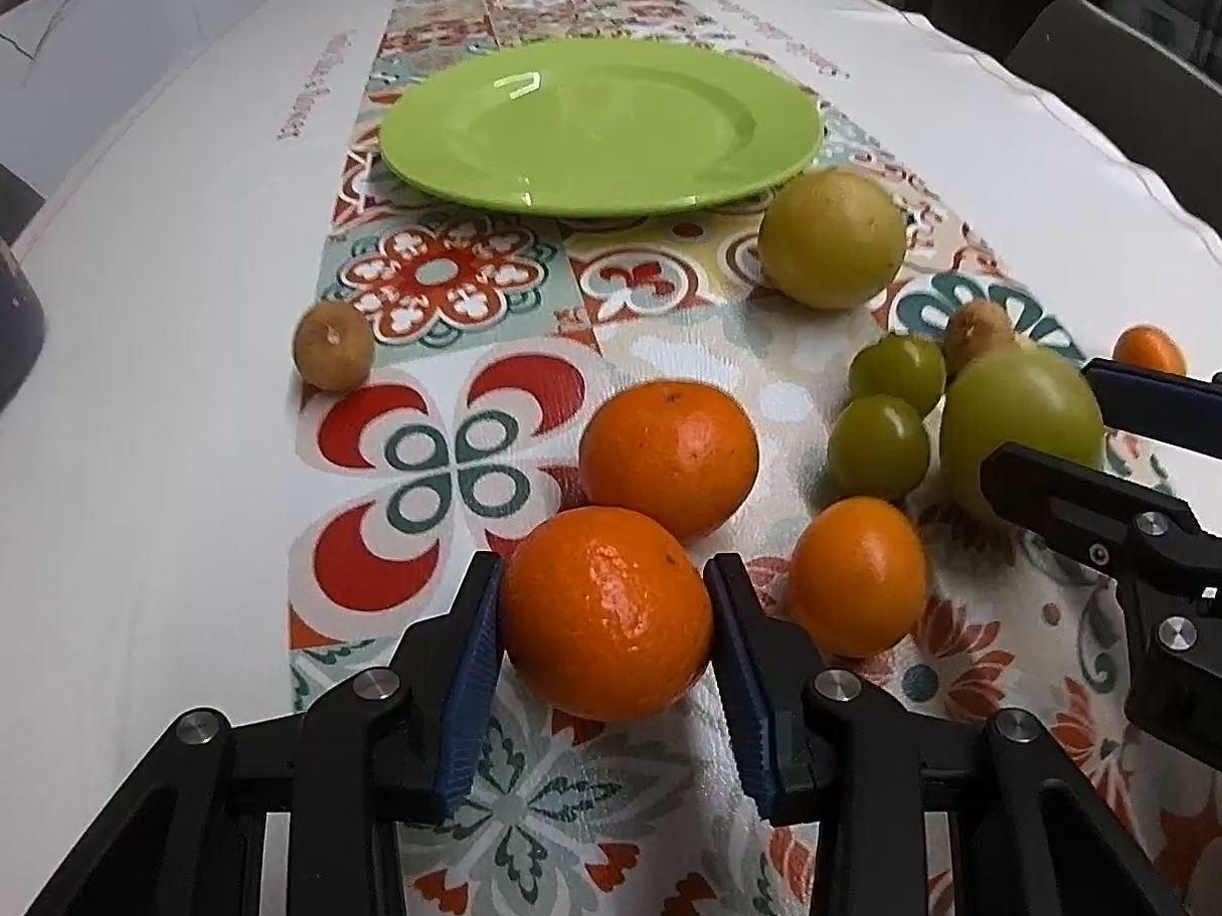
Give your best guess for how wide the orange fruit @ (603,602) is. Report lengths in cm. 3.6
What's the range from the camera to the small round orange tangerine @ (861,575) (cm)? 11.7
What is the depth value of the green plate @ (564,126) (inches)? 11.6
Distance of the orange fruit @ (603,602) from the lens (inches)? 3.7
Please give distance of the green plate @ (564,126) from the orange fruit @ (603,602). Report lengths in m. 0.269
